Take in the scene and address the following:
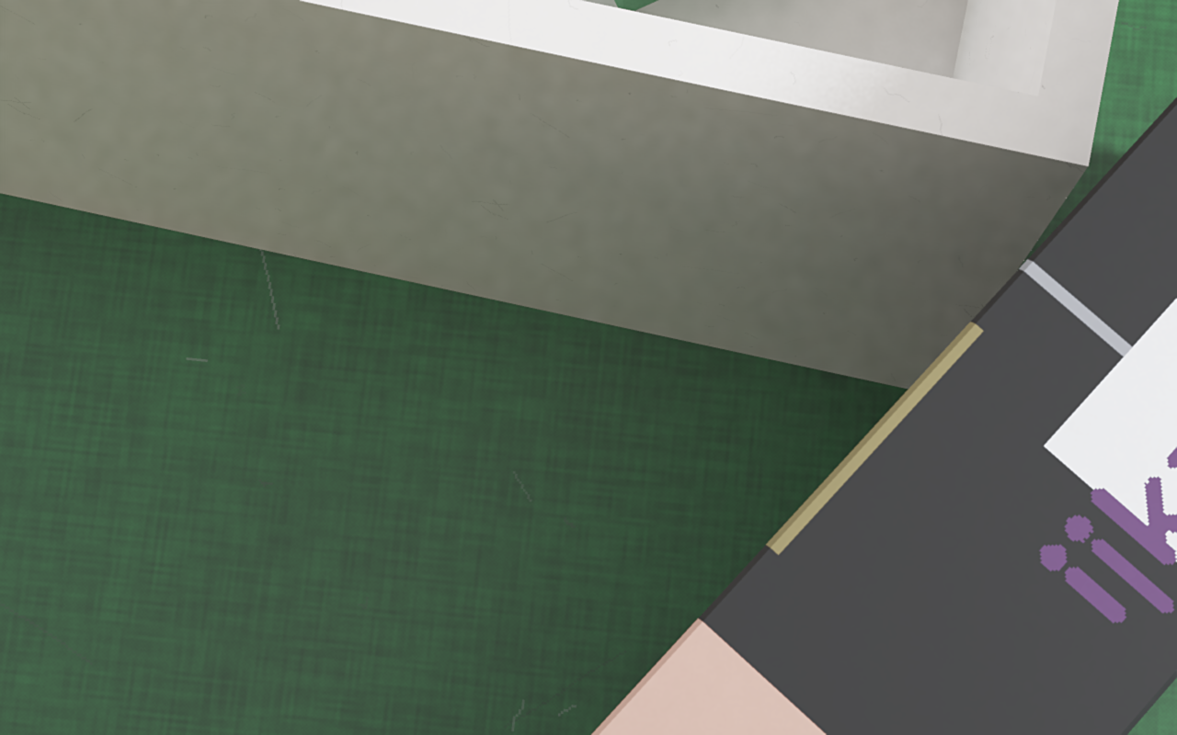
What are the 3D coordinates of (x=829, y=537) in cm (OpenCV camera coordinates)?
(3.4, 2.4, 32.7)

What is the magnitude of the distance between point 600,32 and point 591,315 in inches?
6.51

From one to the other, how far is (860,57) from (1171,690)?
16.1 centimetres

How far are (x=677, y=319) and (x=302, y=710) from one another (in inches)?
4.72

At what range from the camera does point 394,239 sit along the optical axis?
508 mm

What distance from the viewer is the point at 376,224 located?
1.640 ft

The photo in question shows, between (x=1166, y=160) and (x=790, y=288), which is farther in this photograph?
(x=790, y=288)

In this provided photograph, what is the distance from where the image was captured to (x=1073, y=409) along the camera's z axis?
13.03 inches

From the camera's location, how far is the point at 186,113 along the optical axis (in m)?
0.451

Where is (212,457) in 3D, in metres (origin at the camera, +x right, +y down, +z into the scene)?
(-0.085, 0.020, 0.533)

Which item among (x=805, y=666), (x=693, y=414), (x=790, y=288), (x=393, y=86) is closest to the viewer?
(x=805, y=666)

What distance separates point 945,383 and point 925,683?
1.67 inches

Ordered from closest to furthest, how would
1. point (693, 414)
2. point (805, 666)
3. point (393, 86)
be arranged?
point (805, 666) → point (393, 86) → point (693, 414)

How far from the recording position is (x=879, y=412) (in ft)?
1.756

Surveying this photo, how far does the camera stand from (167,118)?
1.502ft

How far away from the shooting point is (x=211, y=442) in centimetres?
53.4

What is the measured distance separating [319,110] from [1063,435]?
0.164 meters

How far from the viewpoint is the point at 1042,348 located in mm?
333

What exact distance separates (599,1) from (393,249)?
3.32 inches

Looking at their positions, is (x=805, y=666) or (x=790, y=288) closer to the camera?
(x=805, y=666)

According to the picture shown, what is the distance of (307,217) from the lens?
0.507 m

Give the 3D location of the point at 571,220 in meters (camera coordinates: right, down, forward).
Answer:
(-0.003, -0.029, 0.464)

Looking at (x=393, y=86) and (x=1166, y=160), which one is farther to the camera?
(x=393, y=86)
